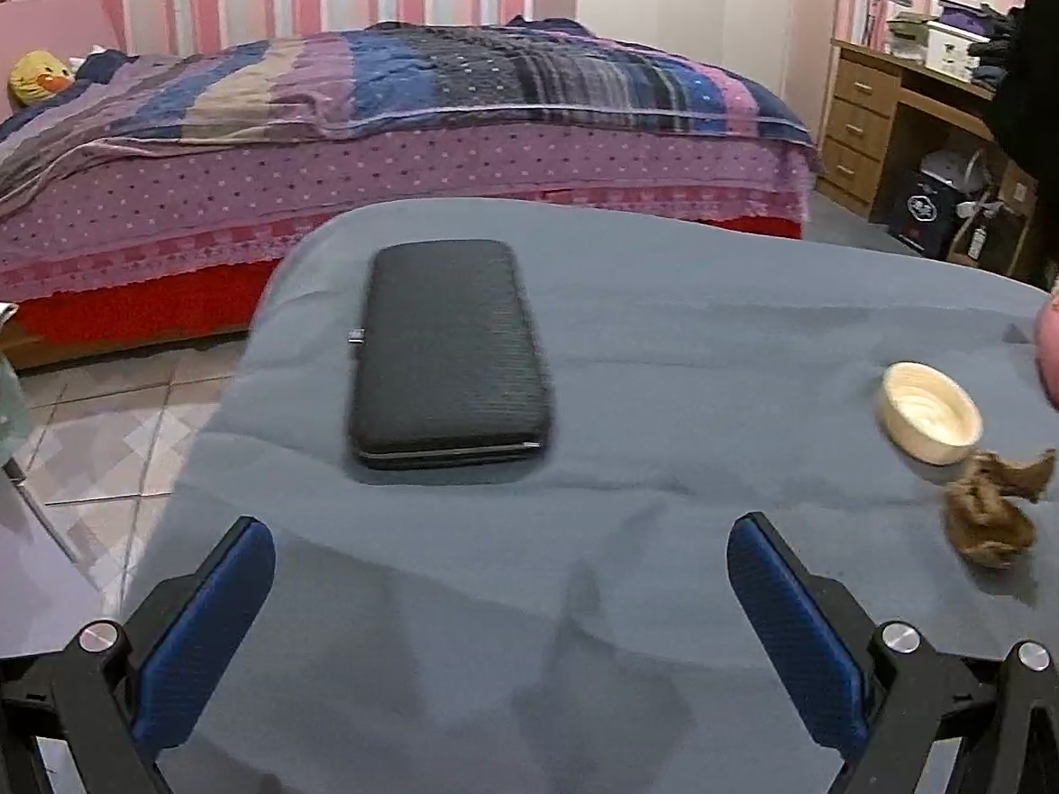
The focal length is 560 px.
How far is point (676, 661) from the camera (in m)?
0.147
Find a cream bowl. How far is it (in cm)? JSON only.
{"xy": [930, 416], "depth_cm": 22.1}
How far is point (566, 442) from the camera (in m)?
0.220
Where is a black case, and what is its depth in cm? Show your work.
Position in the image: (450, 384)
Endpoints: (357, 359), (537, 346)
Span in the image = √((537 − 357)² + (359 − 346)²) = 180 px
Real span ≈ 7.9 cm
Depth = focal length × real span / span in the image = 560 × 7.9 / 180 = 24.6 cm
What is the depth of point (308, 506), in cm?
19.2
